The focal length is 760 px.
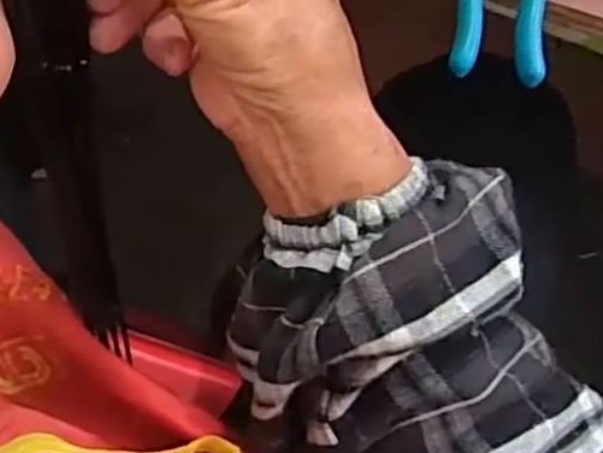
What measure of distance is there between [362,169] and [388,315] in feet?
0.15

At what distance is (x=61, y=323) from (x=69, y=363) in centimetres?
2.4

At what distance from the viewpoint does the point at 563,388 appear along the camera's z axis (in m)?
0.28

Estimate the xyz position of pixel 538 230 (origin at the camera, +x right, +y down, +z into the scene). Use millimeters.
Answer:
(396, 1, 1377)

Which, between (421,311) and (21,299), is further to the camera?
(21,299)

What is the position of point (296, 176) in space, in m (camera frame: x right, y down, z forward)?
(-0.002, -0.017, 0.260)

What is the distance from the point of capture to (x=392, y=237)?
0.798 ft

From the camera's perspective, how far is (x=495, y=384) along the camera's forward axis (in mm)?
265

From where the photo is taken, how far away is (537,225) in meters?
1.39

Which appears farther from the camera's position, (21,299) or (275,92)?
(21,299)

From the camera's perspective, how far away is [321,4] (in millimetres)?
241

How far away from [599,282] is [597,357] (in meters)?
0.12

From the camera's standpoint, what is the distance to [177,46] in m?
0.27

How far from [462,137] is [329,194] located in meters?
0.27

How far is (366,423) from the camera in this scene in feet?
0.90

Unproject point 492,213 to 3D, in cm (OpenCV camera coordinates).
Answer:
(6.1, -0.5, 26.0)

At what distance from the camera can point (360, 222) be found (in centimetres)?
25.4

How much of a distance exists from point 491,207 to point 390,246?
0.04 metres

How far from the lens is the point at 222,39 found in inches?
9.20

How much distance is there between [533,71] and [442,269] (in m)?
0.11
